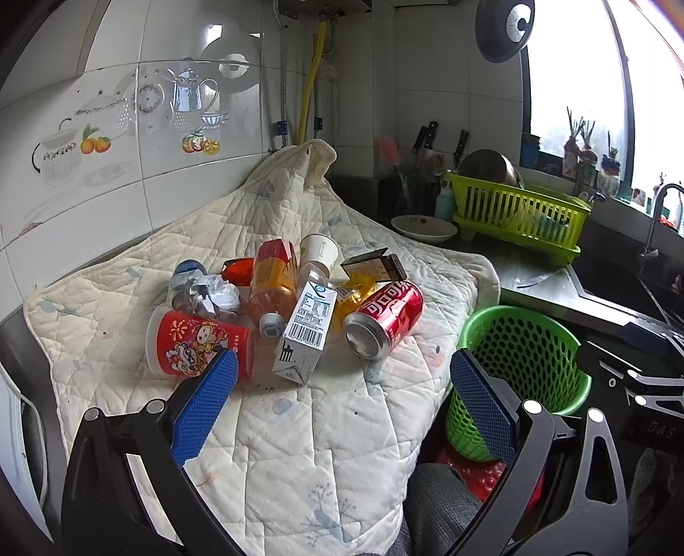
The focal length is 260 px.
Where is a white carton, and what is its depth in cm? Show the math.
Pixel: (300, 346)
Endpoints: (287, 324), (325, 340)
Size in the image = sqrt((325 - 287)**2 + (340 - 324)**2) = 41 px
Physical size ~ 4.1 cm
Distance = focal length * physical size / size in the image = 260 * 4.1 / 41 = 26.0 cm
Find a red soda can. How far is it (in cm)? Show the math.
Pixel: (388, 315)
Endpoints: (366, 300), (403, 337)
Size in the image = sqrt((403 - 366)**2 + (337 - 300)**2) = 52 px
Physical size ~ 6.3 cm
Distance = focal length * physical size / size in the image = 260 * 6.3 / 52 = 31.5 cm
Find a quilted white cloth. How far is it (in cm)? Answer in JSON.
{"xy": [307, 470], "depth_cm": 18.5}
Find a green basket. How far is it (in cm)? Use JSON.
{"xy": [521, 346], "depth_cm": 45.8}
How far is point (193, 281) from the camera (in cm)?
30.1
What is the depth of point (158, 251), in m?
0.41
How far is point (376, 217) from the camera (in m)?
0.84
